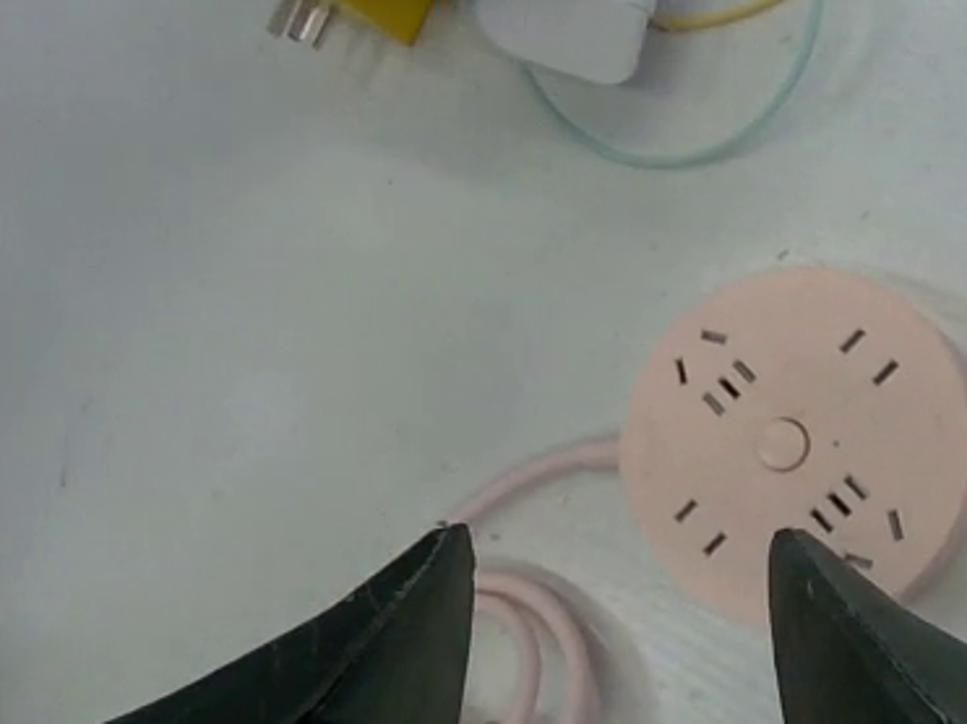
**Would you need to slide right to line up with the pink round socket @ x=804, y=444? Yes or no?**
Yes

**Estimate the distance from the camera to the pink round socket @ x=804, y=444. Answer in a sentence.**
The distance between the lens and the pink round socket @ x=804, y=444 is 0.275m.

